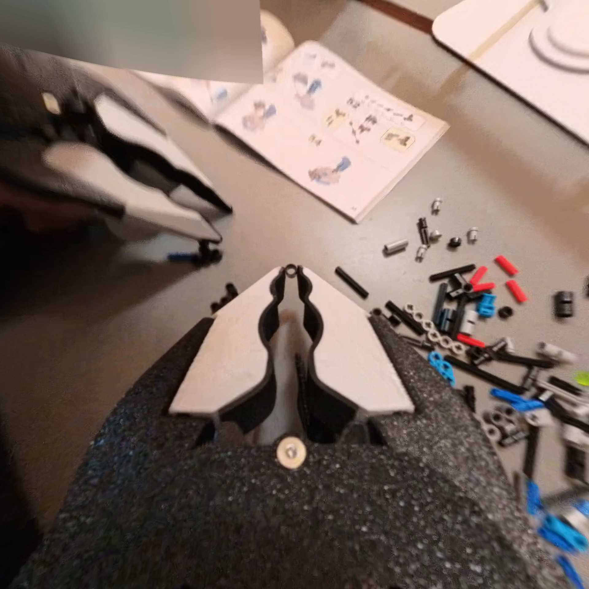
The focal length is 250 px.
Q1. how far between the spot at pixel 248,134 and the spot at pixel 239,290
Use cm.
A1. Just about 14.6 centimetres.

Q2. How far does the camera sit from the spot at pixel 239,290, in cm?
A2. Estimated at 19.3 centimetres.

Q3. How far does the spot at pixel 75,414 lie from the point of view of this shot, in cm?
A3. Close to 17.5 centimetres.

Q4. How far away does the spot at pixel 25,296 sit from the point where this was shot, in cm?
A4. It's 20.9 centimetres away.

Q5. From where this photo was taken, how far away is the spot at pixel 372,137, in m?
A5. It's about 0.220 metres away.

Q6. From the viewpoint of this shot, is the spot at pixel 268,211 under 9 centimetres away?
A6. No.

